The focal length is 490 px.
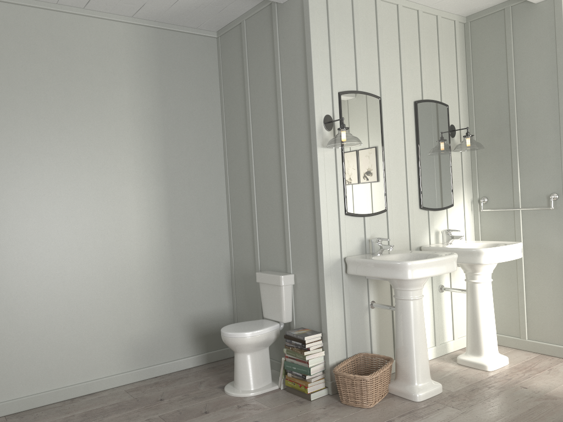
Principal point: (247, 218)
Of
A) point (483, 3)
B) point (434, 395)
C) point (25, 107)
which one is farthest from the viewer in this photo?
point (483, 3)

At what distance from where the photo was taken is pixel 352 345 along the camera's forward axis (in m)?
3.33

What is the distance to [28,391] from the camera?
328 centimetres

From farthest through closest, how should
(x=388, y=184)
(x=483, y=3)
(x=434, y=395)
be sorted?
(x=483, y=3), (x=388, y=184), (x=434, y=395)

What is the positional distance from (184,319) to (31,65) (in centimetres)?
219

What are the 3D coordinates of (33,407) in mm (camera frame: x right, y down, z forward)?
(-1445, 1276, 3283)

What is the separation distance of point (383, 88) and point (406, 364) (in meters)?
1.93

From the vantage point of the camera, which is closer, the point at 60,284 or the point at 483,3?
the point at 60,284

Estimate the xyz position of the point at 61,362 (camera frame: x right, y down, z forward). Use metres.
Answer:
(-1.30, 1.01, 3.40)

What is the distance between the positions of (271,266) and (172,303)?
0.86 m

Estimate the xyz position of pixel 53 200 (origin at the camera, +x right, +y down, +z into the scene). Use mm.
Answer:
(-1355, -124, 3387)

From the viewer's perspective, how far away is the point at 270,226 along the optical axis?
3677 millimetres

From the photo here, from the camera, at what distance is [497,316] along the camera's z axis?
4073mm

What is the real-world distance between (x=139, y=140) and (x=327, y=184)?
1506 mm

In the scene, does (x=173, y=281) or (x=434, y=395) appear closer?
(x=434, y=395)

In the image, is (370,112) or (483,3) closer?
(370,112)

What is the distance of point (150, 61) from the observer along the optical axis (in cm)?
380

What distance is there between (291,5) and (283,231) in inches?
61.8

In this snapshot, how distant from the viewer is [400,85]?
145 inches

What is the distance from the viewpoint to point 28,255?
3.29 m

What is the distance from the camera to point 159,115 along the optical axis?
3.84 metres

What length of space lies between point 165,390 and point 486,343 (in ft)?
7.70

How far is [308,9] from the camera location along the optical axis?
10.4ft
